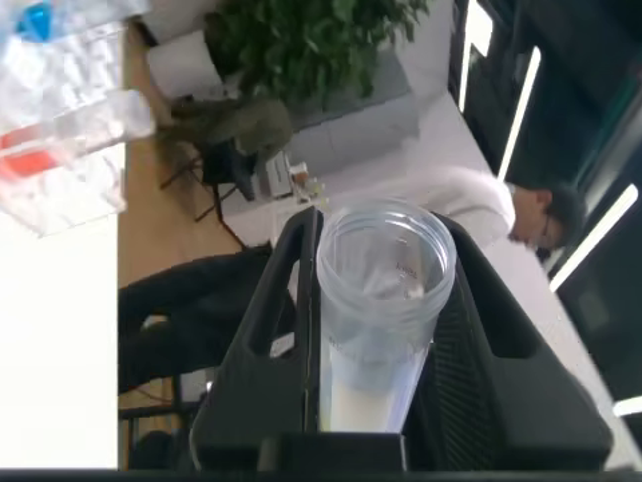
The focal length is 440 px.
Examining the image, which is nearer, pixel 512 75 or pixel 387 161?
pixel 387 161

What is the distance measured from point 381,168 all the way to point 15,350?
143.92 inches

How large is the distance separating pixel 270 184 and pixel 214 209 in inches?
17.60

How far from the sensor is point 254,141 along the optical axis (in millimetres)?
2688

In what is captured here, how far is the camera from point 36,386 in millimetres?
292

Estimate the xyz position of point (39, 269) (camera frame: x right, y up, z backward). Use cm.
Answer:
(-20.9, -2.1, -33.0)

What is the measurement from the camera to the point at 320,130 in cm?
332.4

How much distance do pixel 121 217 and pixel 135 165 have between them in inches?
15.79

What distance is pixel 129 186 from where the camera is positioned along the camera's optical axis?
2068 millimetres

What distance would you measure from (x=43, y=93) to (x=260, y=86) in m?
2.602

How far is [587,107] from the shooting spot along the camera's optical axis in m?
3.829

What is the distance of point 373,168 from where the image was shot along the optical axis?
12.488 feet

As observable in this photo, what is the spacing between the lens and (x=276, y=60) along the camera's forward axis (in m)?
2.680

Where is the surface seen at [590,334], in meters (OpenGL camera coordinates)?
(3.107, -1.070, -4.827)

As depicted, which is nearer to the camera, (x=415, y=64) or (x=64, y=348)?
(x=64, y=348)

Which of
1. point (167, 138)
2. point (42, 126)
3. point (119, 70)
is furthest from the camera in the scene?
point (167, 138)

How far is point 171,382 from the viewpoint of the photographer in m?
1.884
